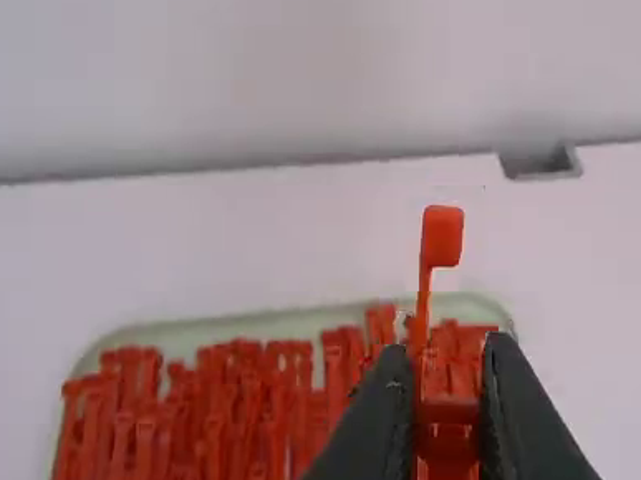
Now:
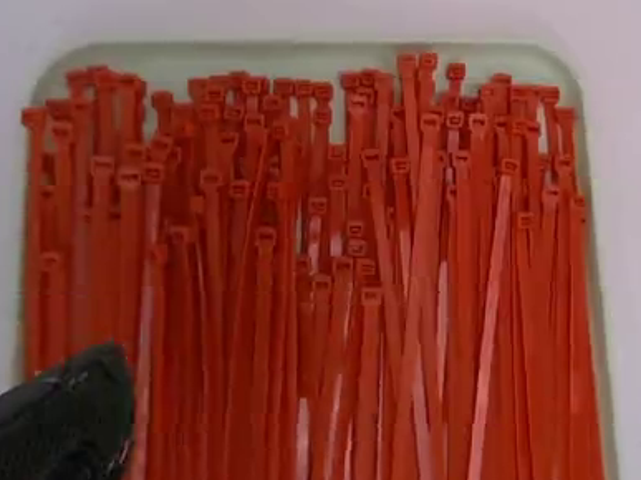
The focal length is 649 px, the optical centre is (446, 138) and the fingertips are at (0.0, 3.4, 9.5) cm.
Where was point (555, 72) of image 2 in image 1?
[493, 313]
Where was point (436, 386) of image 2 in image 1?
out of view
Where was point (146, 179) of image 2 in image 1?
[159, 431]
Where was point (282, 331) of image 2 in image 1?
out of view
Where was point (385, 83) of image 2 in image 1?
[356, 335]
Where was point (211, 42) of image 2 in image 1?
[216, 316]
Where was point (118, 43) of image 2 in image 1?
[144, 324]
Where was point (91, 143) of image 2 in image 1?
[116, 406]
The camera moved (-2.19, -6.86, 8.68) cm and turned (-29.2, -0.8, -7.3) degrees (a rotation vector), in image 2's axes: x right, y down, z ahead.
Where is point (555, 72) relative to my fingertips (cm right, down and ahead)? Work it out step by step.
Same point in image 1: (493, 313)
Lens distortion: small
Corrected for the turn = (493, 313) rotated by (29.2, 0.8, 7.3) degrees = (501, -19)
Parallax in y = -19 - 72 = -91 px
Pixels from centre = -19 - 138 = -157 px
Depth = (focal length · move down - pixels from centre · move ahead) / parallax = (649 · (-6.86) - (-157) · 8.68) / (-91) = (-4452.14 - (-1362.76)) / (-91) = -3089.38 / (-91) = 33.9 cm
Right of the camera = (x - centre x) · depth / focal length = (555 - 446) · 33.9 / 649 = 5.7 cm
Down from the camera = (y - centre y) · depth / focal length = (72 - 138) · 33.9 / 649 = -3.4 cm
Offset = (right, down, depth) - fingertips = (5.7, -3.4, 33.9) - (0.0, 3.4, 9.5) = (5.7, -6.8, 24.4) cm
Between the fingers? no
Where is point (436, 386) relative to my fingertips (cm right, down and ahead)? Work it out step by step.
Same point in image 1: out of view, so can't triangulate
Depth ≈ 29.5 cm
Right of the camera = (x - centre x) · depth / focal length = (436 - 446) · 29.5 / 649 = -0.5 cm
Down from the camera = (y - centre y) · depth / focal length = (386 - 138) · 29.5 / 649 = 11.3 cm
Offset = (right, down, depth) - fingertips = (-0.5, 11.3, 29.5) - (0.0, 3.4, 9.5) = (-0.5, 7.9, 20.0) cm
Between the fingers? no
